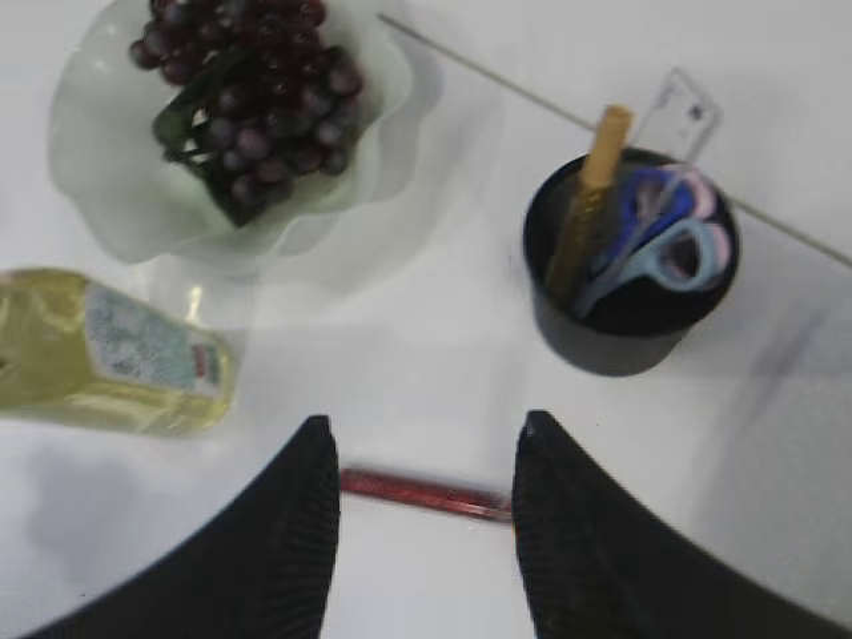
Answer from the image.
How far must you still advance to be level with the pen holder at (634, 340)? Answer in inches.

Approx. 4.7 inches

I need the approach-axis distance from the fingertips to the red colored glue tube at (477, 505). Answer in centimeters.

Approx. 15.7 centimeters

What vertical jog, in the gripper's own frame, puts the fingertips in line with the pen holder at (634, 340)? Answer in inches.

Down 1.8 inches

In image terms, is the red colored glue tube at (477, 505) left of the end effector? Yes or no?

No

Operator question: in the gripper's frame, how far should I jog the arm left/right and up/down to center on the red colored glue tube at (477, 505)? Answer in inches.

Right 1.2 inches; down 6.3 inches

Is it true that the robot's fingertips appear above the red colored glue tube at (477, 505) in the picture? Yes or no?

Yes

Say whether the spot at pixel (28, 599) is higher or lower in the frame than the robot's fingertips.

Lower

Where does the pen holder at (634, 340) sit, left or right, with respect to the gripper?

Right

